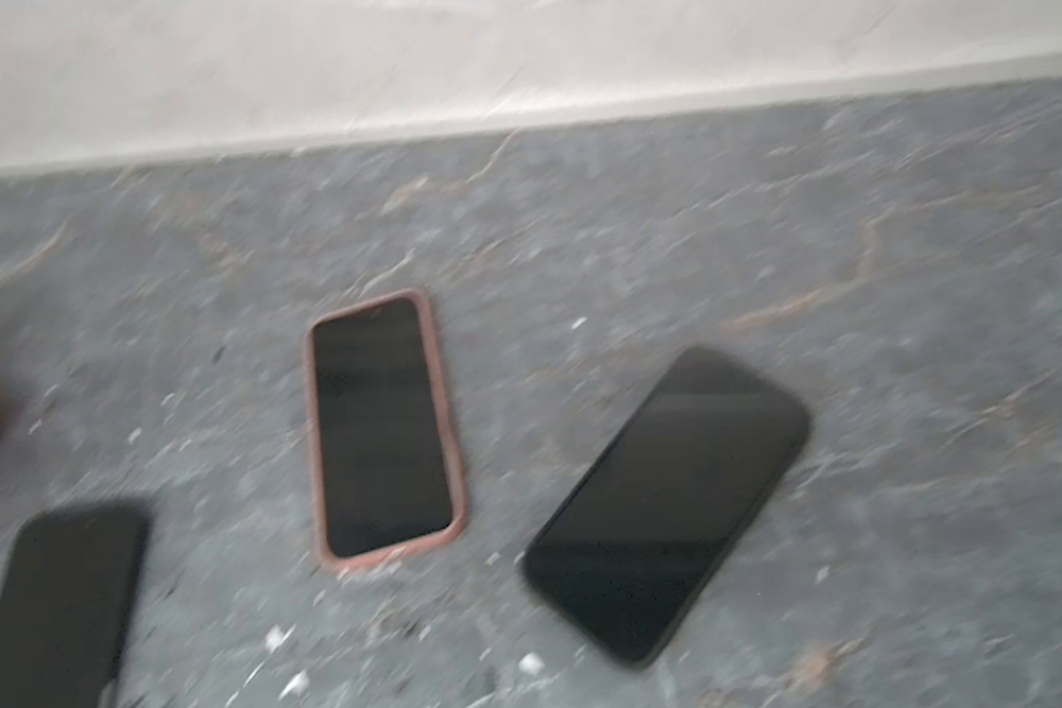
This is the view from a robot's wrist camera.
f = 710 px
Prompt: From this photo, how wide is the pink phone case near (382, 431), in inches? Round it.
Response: About 3 in across.

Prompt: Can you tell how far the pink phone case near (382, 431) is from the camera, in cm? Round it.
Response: The depth is 38 cm.

